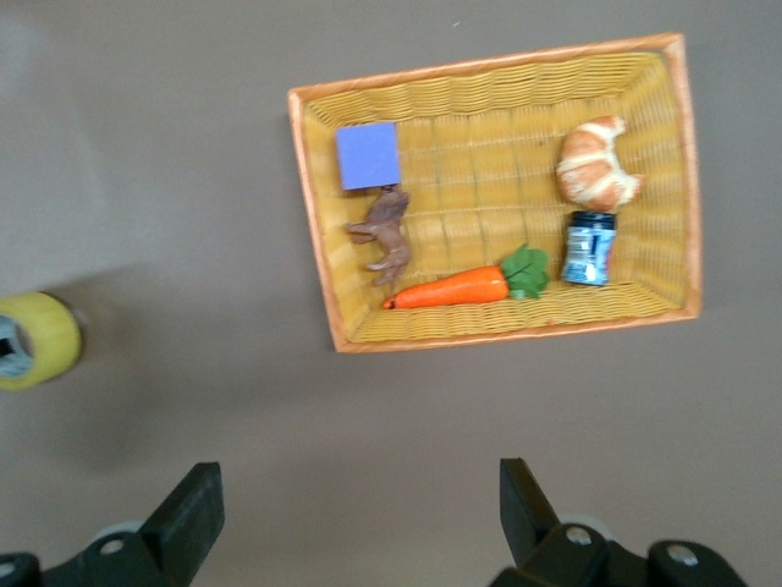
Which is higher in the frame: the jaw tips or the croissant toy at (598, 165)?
The croissant toy at (598, 165) is higher in the frame.

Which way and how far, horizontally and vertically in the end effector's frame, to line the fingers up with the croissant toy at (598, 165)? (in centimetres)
The gripper should go 22.5 cm to the right and 15.5 cm up.

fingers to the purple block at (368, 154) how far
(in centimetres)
Looks like 37.4 cm.

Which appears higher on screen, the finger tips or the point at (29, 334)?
In the image, the point at (29, 334) appears higher than the finger tips.

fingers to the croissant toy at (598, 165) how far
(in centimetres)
Looks like 43.8 cm.

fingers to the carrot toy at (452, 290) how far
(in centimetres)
Looks like 38.9 cm.

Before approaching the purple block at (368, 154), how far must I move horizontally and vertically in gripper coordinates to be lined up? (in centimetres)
Aligning the claw with the purple block at (368, 154) in the gripper's frame takes 1.2 cm to the left and 16.4 cm up.

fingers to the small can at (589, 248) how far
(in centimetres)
Looks like 41.9 cm.

